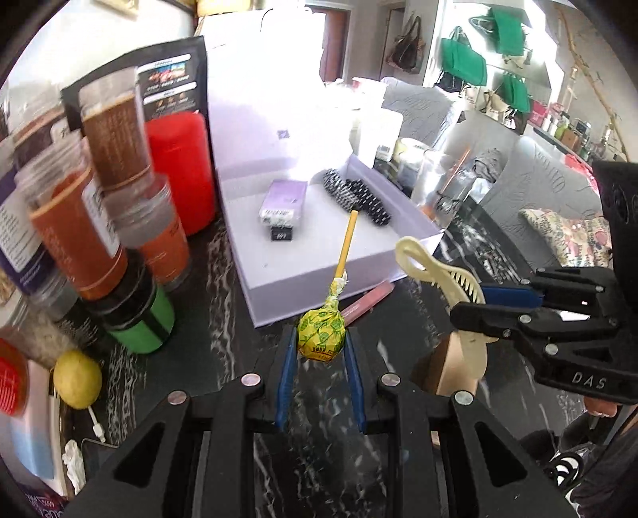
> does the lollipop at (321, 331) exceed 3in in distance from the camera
yep
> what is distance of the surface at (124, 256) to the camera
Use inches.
approximately 6.0in
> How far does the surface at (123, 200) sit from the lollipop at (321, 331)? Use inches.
approximately 7.7in
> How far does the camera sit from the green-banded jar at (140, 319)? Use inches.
approximately 6.2in
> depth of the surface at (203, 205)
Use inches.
approximately 10.9in
